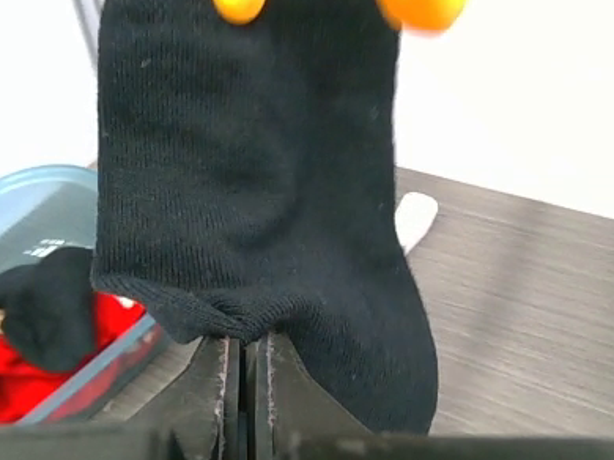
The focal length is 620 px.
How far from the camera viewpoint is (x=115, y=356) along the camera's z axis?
39.4cm

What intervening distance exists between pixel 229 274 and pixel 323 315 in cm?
2.4

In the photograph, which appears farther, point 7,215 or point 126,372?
point 7,215

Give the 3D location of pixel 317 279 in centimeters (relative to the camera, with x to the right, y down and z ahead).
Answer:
(0.2, 1.2, 14.9)

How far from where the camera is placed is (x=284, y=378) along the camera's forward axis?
10.6cm

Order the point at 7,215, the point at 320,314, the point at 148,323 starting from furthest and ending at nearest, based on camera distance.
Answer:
the point at 7,215
the point at 148,323
the point at 320,314

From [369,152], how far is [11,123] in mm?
617

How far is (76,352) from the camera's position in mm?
414

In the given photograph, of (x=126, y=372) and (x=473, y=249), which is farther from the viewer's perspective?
(x=473, y=249)

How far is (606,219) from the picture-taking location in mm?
572

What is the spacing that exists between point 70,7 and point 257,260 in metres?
0.667

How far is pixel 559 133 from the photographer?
55.3cm

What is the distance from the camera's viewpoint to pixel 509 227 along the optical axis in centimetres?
57.2

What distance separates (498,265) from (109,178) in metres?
0.451

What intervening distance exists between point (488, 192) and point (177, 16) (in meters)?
0.519

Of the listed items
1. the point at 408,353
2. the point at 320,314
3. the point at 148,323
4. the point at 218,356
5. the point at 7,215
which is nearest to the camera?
the point at 218,356

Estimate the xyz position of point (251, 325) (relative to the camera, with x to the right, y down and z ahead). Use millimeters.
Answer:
(-11, 19, 124)

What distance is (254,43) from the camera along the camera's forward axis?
14.2cm

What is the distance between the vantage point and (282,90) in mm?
149

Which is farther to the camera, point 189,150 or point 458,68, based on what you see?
point 458,68

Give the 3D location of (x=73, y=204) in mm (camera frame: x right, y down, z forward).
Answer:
(-212, -23, 548)

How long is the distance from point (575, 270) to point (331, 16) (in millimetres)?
444

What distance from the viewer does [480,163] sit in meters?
0.608
